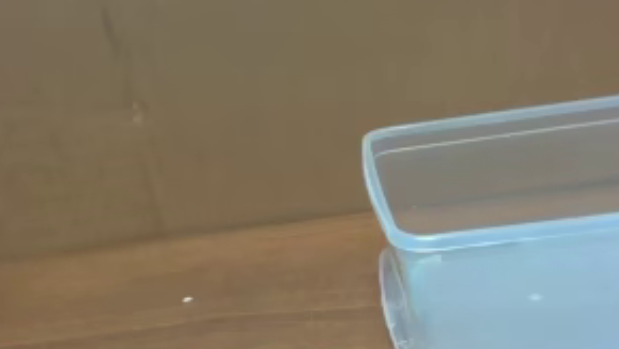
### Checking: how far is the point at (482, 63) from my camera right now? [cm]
59 cm

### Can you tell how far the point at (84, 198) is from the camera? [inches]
25 in

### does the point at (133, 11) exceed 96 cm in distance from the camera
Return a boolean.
false

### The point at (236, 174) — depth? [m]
0.62 m

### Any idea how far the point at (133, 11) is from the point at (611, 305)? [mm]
416 mm

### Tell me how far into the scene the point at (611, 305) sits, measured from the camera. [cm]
35 cm

